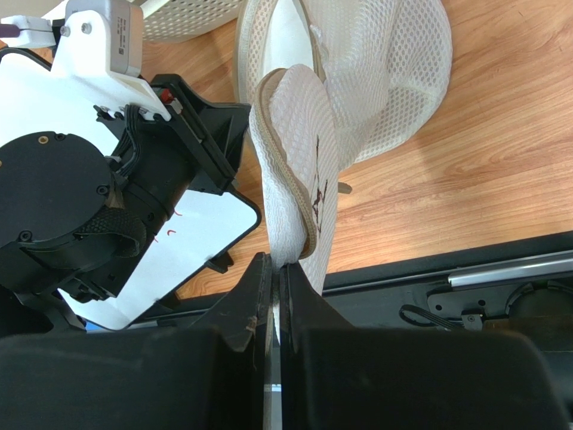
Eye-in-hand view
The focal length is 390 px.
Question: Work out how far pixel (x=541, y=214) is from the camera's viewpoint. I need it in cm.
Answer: 32.8

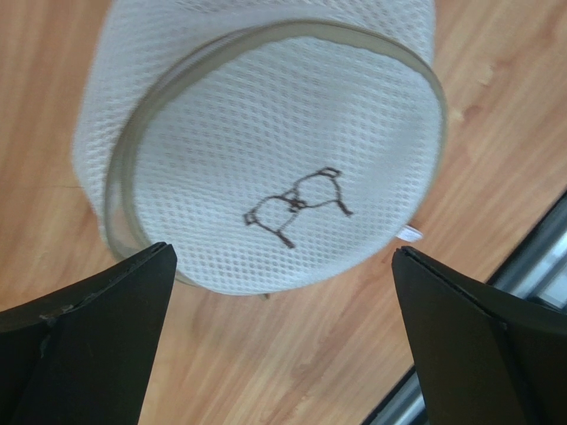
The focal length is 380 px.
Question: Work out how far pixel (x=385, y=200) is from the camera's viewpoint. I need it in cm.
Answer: 20.6

